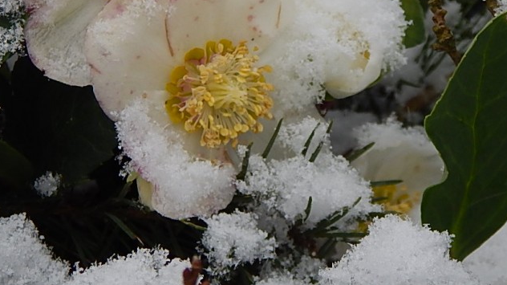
How far away from the viewer does the green leaf near column 484, row 135 sit in centimetres? A rough figure will do. Just the number.

33

Given 10 cm, is the spot at column 217, row 140 nearer the camera than that?

no

Would you say the flower center near column 219, row 93 lies more than 20 cm from where the camera is?

yes

Let me know the depth of the hellebore flower near column 189, row 78. (in centimetres) A rough figure will do. Just the number.

32

Estimate how far the flower center near column 219, row 93 lies from the green leaf near column 484, row 135 in the physical scene. (in centimetres) A rough figure will do. Just the number.

7

